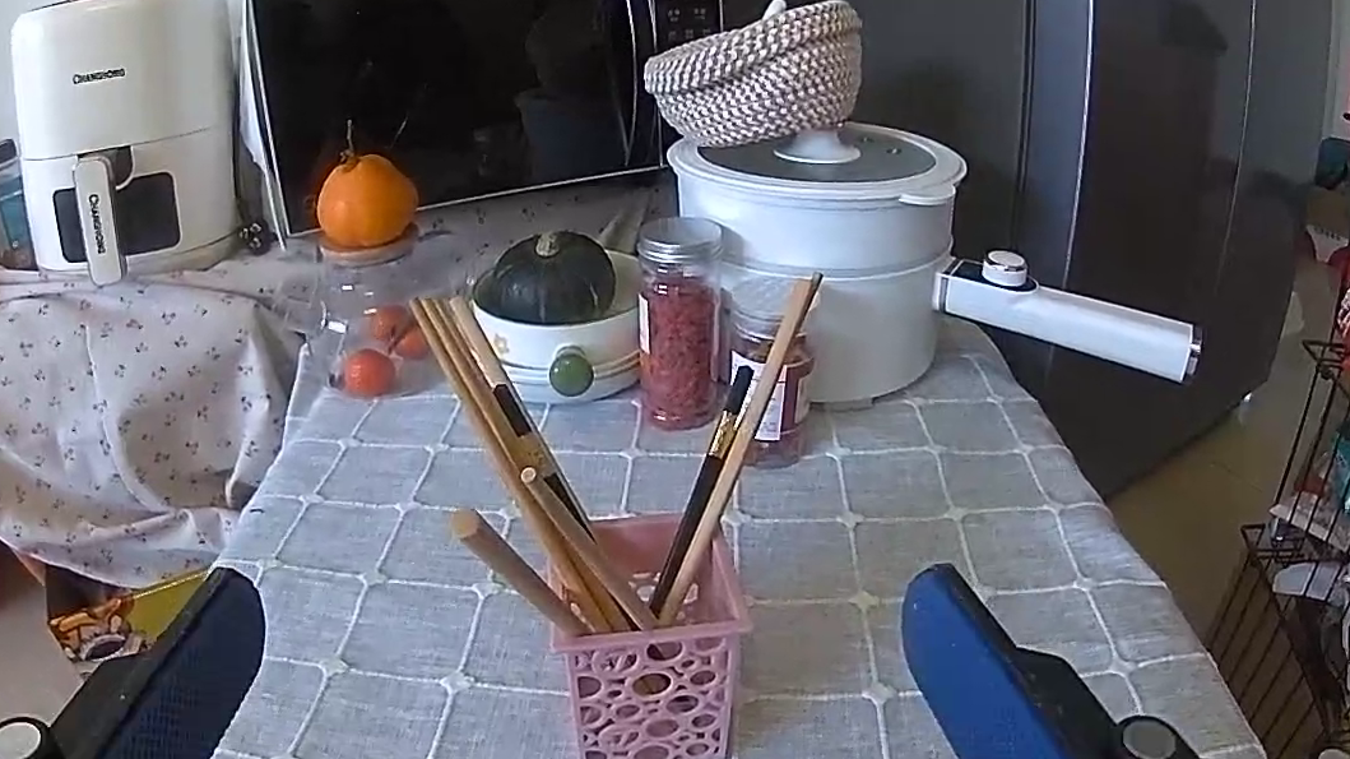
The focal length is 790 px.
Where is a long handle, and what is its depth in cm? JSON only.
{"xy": [1114, 333], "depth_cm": 46.5}
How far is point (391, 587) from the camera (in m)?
0.45
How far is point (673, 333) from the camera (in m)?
0.55
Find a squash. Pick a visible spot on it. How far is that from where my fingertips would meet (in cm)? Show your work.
Where the fingertips would meet: pixel (585, 563), depth: about 13.1 cm
Squash: pixel (556, 276), depth: about 61.3 cm
Forward = object depth - fingertip depth = 61.3 - 13.1 = 48.2 cm
Right of the fingertips: about -2.3 cm
Down from the fingertips: about -10.0 cm
Distance = sqrt(forward^2 + right^2 + down^2) = sqrt(48.2^2 + (-2.3)^2 + (-10.0)^2) = 49.3 cm
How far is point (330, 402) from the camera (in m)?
0.65
